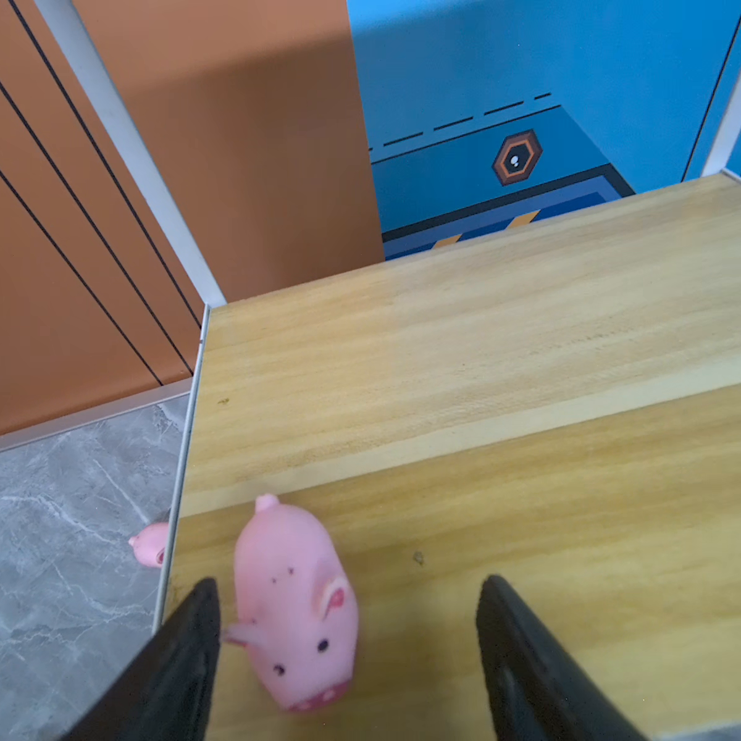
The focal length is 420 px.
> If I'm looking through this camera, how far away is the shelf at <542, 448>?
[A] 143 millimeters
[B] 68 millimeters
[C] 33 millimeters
[A]
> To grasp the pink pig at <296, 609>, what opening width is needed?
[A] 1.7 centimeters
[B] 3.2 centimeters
[B]
